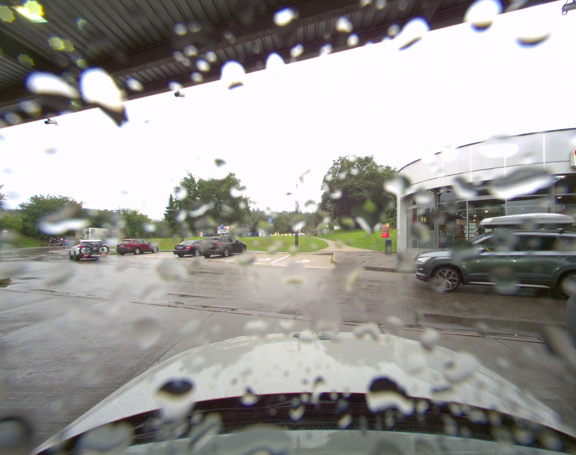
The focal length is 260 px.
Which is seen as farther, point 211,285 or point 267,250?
point 267,250

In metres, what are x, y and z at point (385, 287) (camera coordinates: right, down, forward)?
(2.80, 1.70, 7.29)

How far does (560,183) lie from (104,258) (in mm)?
27558

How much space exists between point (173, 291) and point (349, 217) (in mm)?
44039

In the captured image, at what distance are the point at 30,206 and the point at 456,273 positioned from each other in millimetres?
76208

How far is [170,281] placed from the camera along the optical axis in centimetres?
951

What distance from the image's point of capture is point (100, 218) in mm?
84901

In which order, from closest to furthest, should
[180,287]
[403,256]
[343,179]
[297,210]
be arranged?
1. [180,287]
2. [403,256]
3. [297,210]
4. [343,179]

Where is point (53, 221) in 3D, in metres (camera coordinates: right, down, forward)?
(-48.44, -1.25, 59.54)

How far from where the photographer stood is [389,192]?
40377 mm

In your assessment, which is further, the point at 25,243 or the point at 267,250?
the point at 25,243

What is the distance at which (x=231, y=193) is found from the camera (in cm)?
5271

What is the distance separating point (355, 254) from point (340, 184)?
27.8 meters

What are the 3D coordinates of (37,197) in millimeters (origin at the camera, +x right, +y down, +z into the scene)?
(-51578, -6142, 59711)

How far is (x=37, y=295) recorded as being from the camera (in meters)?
7.61

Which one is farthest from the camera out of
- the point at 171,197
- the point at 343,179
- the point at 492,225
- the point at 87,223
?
the point at 87,223

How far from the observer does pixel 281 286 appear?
7893mm

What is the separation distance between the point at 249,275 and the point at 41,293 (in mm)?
5884

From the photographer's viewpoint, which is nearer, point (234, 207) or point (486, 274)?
point (486, 274)

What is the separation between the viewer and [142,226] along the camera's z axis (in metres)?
77.5

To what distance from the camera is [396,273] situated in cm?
963

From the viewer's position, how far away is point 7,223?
5177 cm

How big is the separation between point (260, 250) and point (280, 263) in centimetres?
1041
